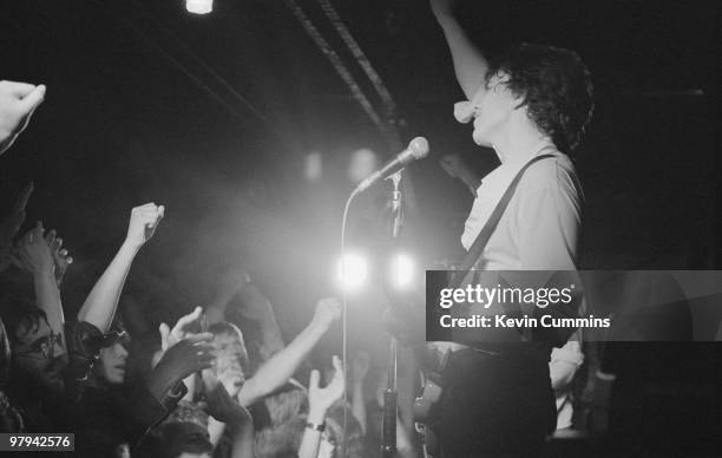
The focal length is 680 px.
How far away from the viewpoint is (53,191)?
275 cm

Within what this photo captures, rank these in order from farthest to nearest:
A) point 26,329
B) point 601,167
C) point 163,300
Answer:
1. point 601,167
2. point 163,300
3. point 26,329

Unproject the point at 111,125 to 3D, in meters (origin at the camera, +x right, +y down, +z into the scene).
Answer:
(-1.12, -0.46, 3.06)

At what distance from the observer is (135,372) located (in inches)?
119

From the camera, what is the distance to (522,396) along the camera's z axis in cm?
199

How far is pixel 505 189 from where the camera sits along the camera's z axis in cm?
223

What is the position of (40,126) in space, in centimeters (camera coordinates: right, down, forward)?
(-129, -41, 274)

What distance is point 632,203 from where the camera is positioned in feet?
14.1

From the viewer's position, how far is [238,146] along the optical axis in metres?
4.05

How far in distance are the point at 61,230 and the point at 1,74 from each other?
640 mm

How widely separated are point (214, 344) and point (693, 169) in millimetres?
2882

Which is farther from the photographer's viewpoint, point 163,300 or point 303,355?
point 303,355

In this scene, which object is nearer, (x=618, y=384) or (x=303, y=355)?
(x=618, y=384)

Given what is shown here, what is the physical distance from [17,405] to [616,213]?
11.5 ft

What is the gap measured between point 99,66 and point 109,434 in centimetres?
160

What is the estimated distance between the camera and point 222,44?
3787 millimetres

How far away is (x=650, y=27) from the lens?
3.74 m

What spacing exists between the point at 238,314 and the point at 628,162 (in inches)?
99.7

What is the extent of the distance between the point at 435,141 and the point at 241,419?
2178 millimetres

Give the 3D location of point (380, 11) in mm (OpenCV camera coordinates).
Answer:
(107, -1195, 3746)

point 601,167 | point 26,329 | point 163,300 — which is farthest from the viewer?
point 601,167

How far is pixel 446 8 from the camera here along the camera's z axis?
11.8ft
